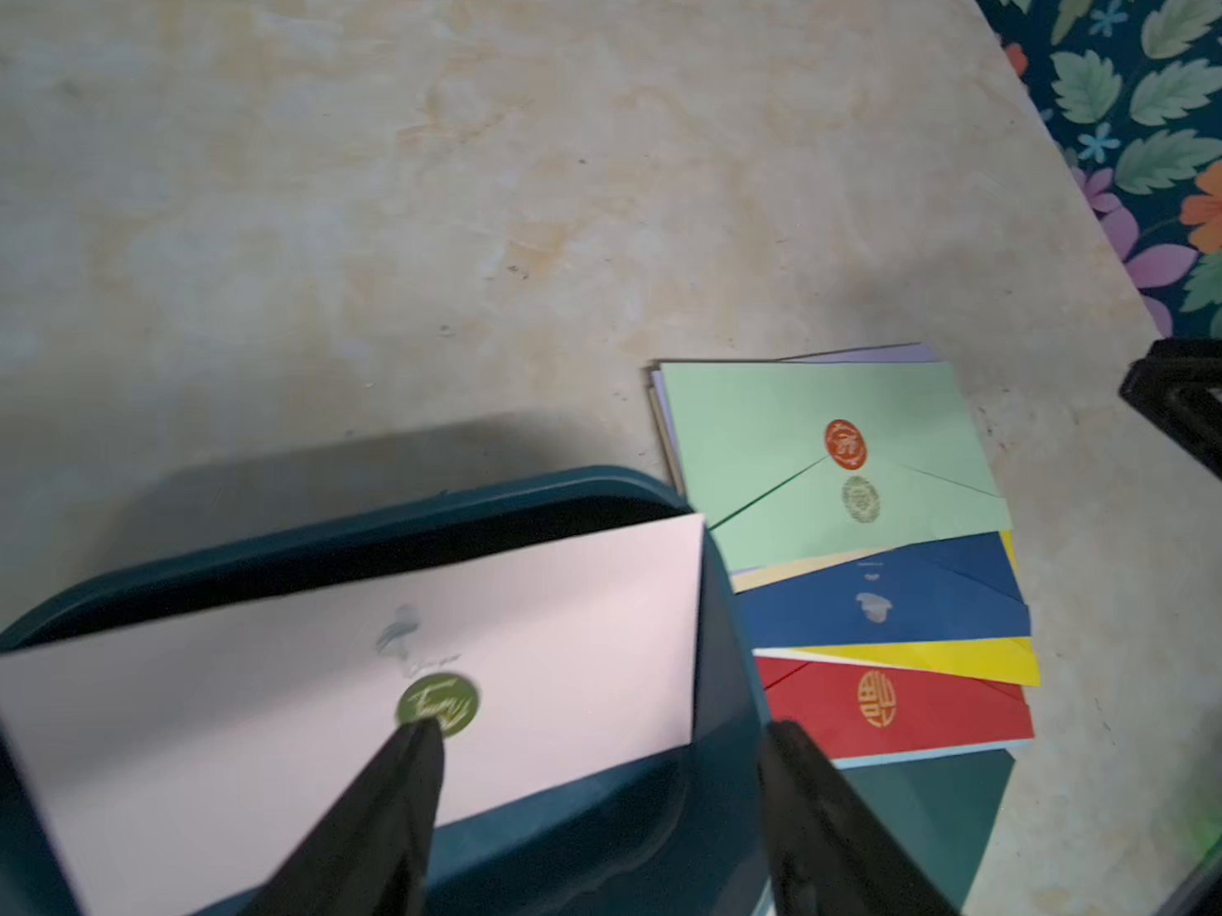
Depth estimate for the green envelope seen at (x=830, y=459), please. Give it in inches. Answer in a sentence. Along the camera's viewing axis, the green envelope seen at (x=830, y=459) is 12.9 in out.
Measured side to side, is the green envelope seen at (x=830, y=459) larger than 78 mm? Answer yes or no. Yes
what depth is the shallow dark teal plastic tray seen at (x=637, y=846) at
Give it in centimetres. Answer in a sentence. Seen from the camera, the shallow dark teal plastic tray seen at (x=637, y=846) lies at a depth of 23.4 cm.
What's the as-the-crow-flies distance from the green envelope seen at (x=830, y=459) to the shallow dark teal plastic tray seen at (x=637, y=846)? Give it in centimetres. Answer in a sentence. The estimated distance from the shallow dark teal plastic tray seen at (x=637, y=846) to the green envelope seen at (x=830, y=459) is 21.1 cm.
